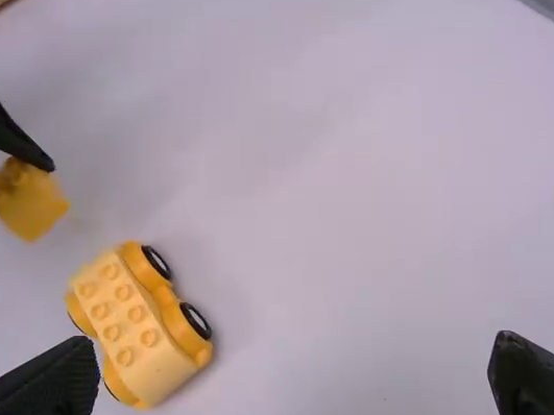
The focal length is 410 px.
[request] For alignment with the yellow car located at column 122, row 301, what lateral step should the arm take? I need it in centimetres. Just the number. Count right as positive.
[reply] -9.6
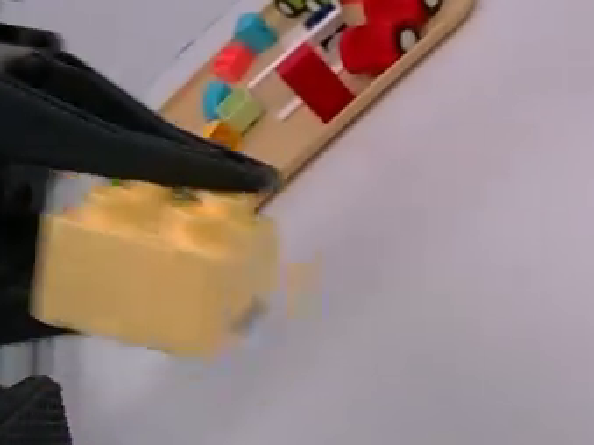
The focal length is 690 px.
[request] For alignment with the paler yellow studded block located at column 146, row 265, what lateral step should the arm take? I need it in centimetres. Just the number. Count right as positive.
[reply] -3.5
